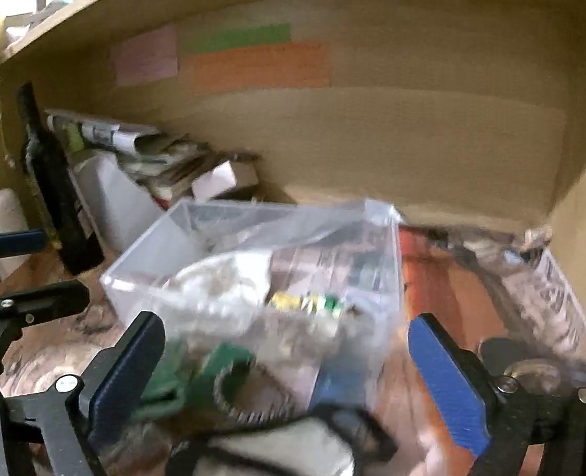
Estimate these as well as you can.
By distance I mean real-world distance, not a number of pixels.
### How far is point column 521, row 35 located from point column 275, row 390?
45.3 centimeters.

### For this image, determine the depth of point column 521, row 35.
24.6 centimeters.

### what depth is point column 187, row 186 at
44.0 centimeters.

### Point column 187, row 186 to point column 237, row 96, how far?
14.9 centimeters.

### How far back from point column 275, row 390 is point column 550, row 300 along the optical axis?
4.7 centimeters.

### From this vantage point, how far off is point column 237, row 96?
42.3 centimeters.

### How much is the distance from point column 33, row 102 to point column 550, row 300?
69.8 centimeters.

